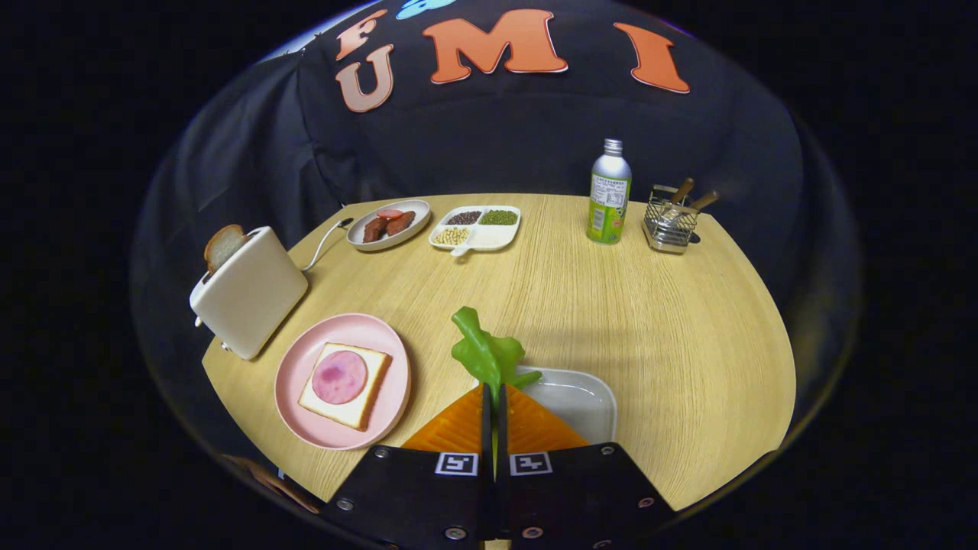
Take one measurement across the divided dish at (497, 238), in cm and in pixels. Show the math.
True size: about 17.1 cm
Edge pixels: (429, 237), (519, 221)
Apparent size = sqrt((519 - 429)^2 + (237 - 221)^2) = 91 px
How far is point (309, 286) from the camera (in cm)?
41.3
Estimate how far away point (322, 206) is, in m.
0.93
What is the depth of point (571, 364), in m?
0.25
